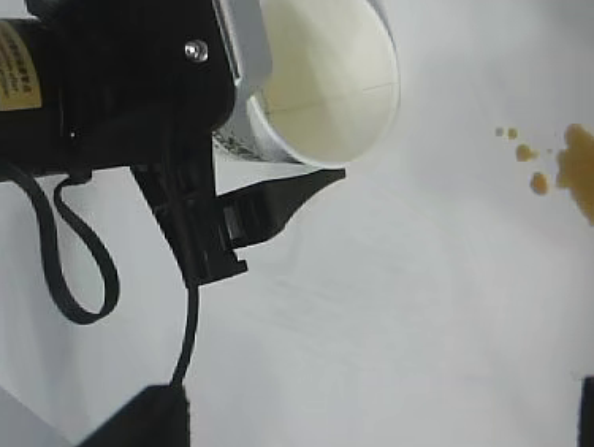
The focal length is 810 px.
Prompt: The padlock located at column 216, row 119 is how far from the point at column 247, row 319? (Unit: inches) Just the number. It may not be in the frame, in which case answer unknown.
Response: unknown

